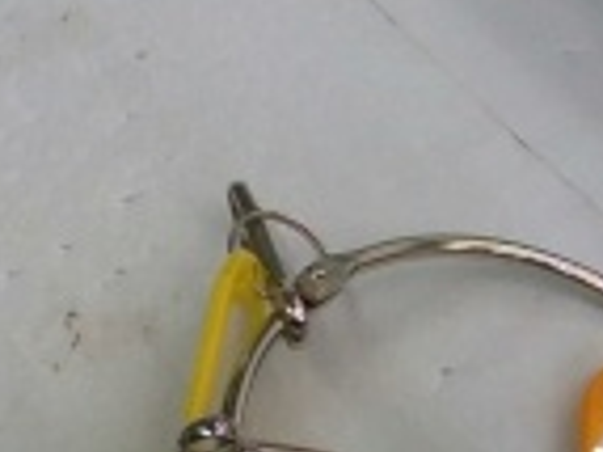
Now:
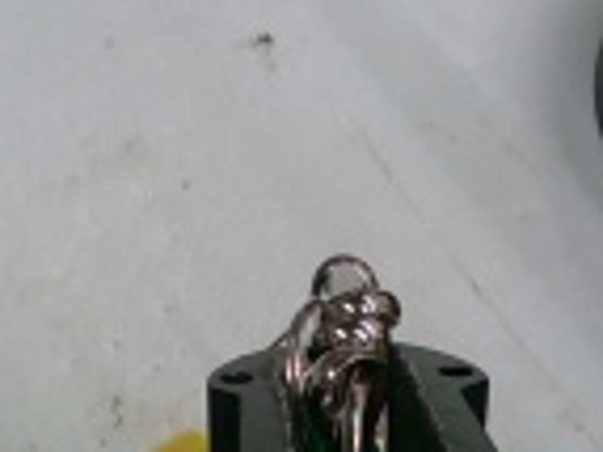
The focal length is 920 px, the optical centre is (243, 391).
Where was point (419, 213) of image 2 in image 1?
[438, 63]
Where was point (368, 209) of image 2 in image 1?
[374, 63]
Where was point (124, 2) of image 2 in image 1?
out of view
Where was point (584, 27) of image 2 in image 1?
out of view
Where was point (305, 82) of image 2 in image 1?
out of view
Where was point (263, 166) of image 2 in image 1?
[236, 26]
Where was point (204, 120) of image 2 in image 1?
out of view
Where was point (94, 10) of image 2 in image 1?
out of view
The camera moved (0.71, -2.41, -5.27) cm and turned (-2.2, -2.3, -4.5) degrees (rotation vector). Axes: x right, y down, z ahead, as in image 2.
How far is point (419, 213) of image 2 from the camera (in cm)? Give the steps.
In image 1: (438, 63)
Lens distortion: small
Corrected for the turn = (438, 63) rotated by (2.2, 2.3, 4.5) degrees = (507, 37)
Disparity in y = 37 - 213 = -176 px
Pixels from centre = 37 - 391 = -354 px
Depth = (focal length * move down - pixels from centre * move ahead) / disparity = (920 * (-2.41) - (-354) * (-5.27)) / (-176) = (-2217.2 - 1865.58) / (-176) = -4082.78 / (-176) = 23.2 cm
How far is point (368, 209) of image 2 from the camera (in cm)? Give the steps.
In image 1: (374, 63)
Lens distortion: small
Corrected for the turn = (374, 63) rotated by (2.2, 2.3, 4.5) degrees = (441, 33)
Disparity in y = 33 - 209 = -176 px
Pixels from centre = 33 - 391 = -358 px
Depth = (focal length * move down - pixels from centre * move ahead) / disparity = (920 * (-2.41) - (-358) * (-5.27)) / (-176) = (-2217.2 - 1886.66) / (-176) = -4103.86 / (-176) = 23.3 cm
